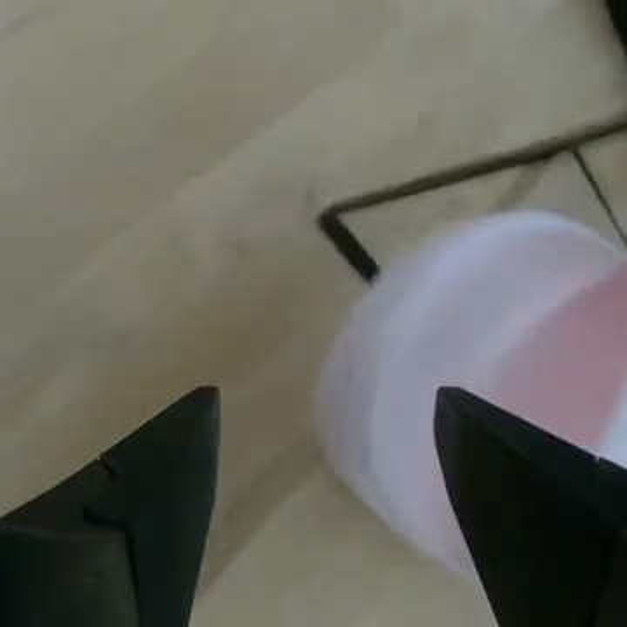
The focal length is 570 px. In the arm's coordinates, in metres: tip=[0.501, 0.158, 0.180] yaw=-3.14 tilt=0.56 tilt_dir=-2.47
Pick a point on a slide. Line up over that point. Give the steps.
Slide: pixel (558, 384)
Going straight down, the gripper lands at: (144, 355)
Offset right in the picture ≈ 0.065 m
Offset up in the picture ≈ 0.002 m
Picture right, in the arm's axes = (cos(yaw), sin(yaw)) = (cos(-3.14), sin(-3.14)) = (-1.000, -0.002)
Picture up, in the arm's axes = (-sin(yaw), cos(yaw)) = (0.002, -1.000)
Move = offset right × picture right + offset up × picture up = 0.065 × (-1.000, -0.002) + 0.002 × (0.002, -1.000) = (-0.065, -0.002) m
Goal = tip + move = (0.501, 0.158) + (-0.065, -0.002) = (0.436, 0.156) m
Distance to move = √((-0.065)² + (-0.002)²) = 0.065 m
Already lined up (within 0.02 m)? 0.065 ≥ 0.02, so no
